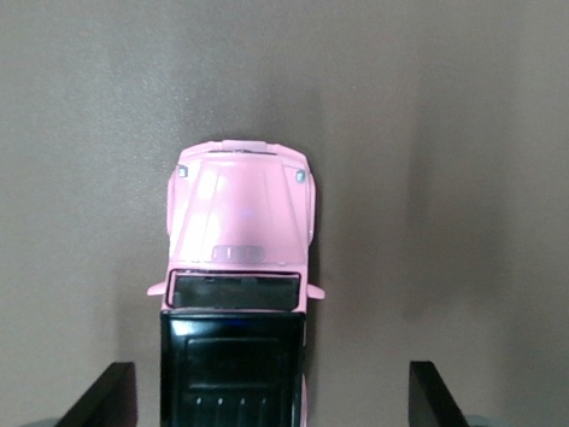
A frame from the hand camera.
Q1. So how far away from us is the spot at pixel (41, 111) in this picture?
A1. 172mm

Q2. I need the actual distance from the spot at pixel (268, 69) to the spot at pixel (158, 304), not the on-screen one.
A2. 99mm

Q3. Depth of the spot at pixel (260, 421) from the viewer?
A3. 141mm

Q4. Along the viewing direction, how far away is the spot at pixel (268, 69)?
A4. 174mm

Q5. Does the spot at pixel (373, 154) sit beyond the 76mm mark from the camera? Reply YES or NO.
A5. YES

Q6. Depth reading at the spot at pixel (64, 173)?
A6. 175mm

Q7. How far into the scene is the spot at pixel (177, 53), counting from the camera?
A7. 172mm

